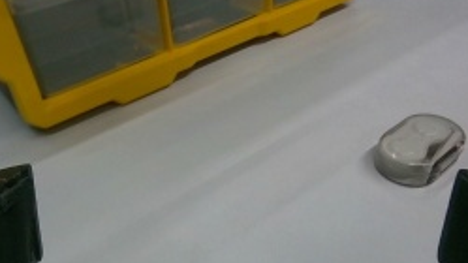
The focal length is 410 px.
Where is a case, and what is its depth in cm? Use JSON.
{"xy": [420, 147], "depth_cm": 26.1}
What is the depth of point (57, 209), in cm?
26.2
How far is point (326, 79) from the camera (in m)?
0.361
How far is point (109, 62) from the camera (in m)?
0.332
